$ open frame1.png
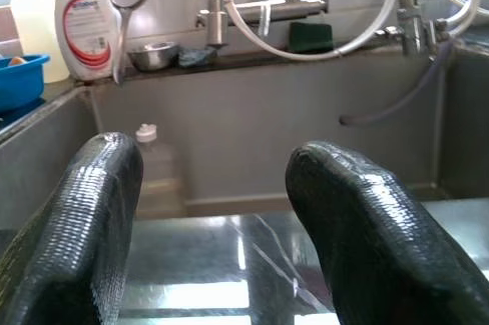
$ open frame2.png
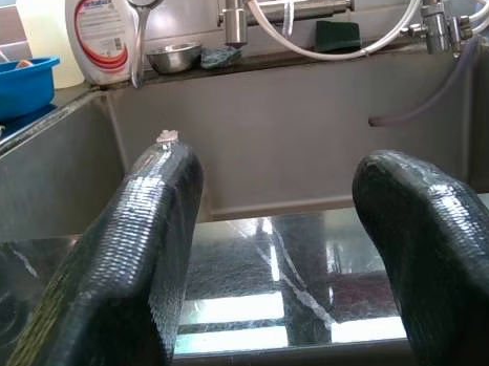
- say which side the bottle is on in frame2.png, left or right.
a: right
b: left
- b: left
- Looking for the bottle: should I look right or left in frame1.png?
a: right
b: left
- b: left
